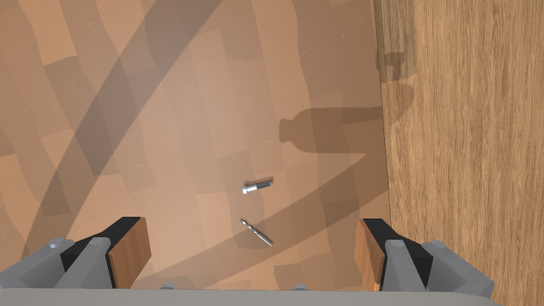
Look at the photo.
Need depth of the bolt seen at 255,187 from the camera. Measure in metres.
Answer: 0.358 m
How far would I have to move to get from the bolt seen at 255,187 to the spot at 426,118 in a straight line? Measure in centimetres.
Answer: 86.8 cm
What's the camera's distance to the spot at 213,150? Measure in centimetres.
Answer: 35.4 cm
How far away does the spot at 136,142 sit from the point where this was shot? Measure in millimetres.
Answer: 351 mm
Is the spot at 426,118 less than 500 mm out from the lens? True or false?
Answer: false
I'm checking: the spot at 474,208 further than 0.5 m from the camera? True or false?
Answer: true
